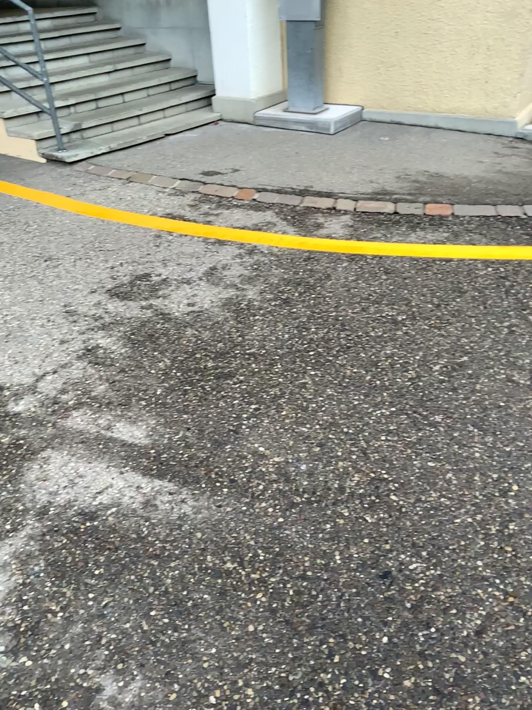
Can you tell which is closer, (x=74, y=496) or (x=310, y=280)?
(x=74, y=496)

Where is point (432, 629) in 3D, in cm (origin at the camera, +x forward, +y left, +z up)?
(148, -42, -71)

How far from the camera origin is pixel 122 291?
2.97 meters

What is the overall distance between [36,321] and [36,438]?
2.71ft

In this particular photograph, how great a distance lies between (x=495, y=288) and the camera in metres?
2.91

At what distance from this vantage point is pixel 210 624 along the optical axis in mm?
1513

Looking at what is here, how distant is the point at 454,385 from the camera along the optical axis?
2279 millimetres

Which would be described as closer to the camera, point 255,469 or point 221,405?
point 255,469

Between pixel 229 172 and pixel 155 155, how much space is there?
2.65 feet

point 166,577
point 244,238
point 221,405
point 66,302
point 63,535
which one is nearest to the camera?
point 166,577

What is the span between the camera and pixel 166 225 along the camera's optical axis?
3.64 meters

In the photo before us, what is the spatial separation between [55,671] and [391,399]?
1.40 metres

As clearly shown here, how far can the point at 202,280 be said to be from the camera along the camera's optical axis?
10.0ft

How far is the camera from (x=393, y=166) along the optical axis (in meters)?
4.45

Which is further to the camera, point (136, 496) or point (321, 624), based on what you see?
point (136, 496)

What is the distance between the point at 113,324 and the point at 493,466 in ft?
5.63

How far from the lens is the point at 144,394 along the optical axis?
7.50 ft

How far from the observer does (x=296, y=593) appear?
1.57 m

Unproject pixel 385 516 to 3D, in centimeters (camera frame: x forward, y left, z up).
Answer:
(177, -36, -51)

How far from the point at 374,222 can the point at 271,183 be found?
0.94m

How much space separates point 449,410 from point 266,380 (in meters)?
0.70

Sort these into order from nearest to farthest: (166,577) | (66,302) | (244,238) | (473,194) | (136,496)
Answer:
(166,577)
(136,496)
(66,302)
(244,238)
(473,194)

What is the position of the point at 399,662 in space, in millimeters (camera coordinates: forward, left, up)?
(1410, -322, -757)
